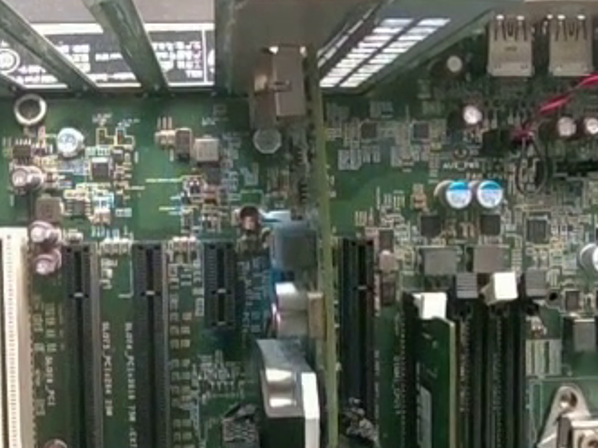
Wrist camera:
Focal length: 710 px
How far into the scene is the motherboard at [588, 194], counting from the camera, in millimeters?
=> 226 millimeters
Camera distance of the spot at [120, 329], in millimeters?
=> 211 millimeters
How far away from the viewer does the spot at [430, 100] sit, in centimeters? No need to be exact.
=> 22 centimeters
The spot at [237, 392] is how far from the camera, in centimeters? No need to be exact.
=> 22 centimeters
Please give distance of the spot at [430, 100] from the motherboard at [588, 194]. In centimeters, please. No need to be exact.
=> 6 centimeters
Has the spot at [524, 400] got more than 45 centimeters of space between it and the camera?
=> no
